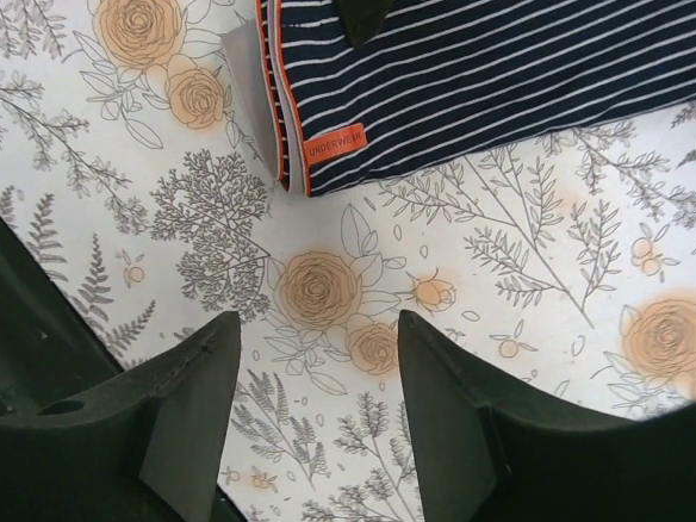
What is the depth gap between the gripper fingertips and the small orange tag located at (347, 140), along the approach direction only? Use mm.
87 millimetres
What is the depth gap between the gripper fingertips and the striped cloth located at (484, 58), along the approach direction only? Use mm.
111 millimetres
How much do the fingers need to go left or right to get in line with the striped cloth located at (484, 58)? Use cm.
6.9 centimetres right
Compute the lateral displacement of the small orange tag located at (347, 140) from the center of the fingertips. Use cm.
1.2 centimetres right
